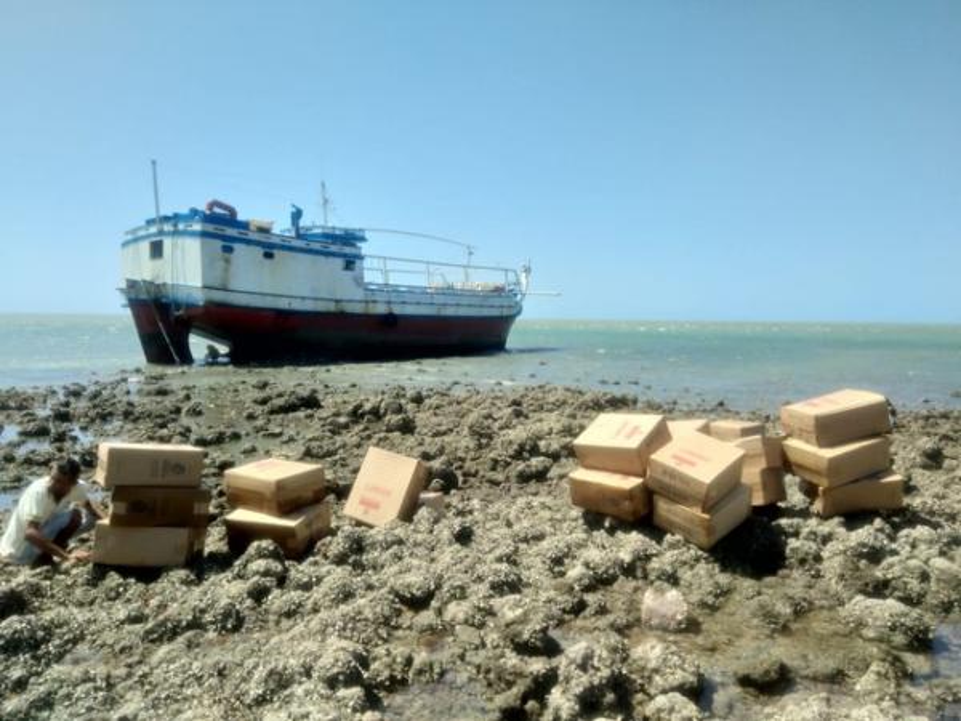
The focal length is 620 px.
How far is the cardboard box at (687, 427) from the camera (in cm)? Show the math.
Endpoints: (668, 429), (708, 423)
Physical size ~ 37.6 cm
Size in pixels = sqrt((708 - 668)**2 + (429 - 423)**2) = 40 px
Distance = focal length * physical size / size in pixels = 620 * 37.6 / 40 = 582.8 cm
